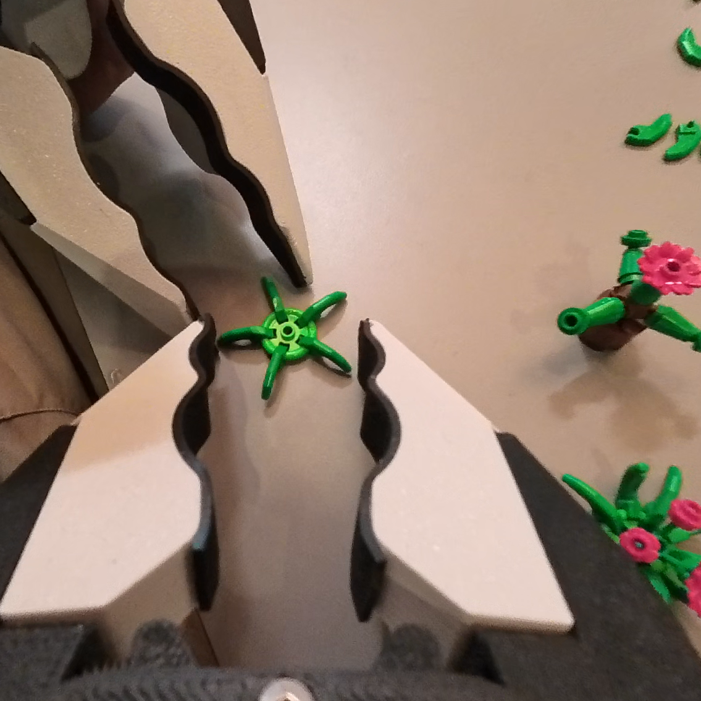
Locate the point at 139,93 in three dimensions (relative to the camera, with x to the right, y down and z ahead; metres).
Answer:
(-0.094, -0.113, 0.213)

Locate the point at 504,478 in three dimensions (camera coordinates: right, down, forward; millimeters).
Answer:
(25, 21, 85)

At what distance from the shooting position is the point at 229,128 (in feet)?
0.468

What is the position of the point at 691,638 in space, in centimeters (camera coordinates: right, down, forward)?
(8.6, 7.4, 13.7)

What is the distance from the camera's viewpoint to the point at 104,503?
7.2 centimetres

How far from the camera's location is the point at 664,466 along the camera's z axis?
155mm

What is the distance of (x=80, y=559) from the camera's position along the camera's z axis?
64mm

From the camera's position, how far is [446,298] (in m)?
0.175

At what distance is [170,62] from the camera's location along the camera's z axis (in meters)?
0.132

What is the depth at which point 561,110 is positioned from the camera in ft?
0.680

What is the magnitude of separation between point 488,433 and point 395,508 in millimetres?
27

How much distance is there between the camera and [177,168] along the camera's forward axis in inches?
7.75

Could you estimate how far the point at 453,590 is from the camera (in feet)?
0.218
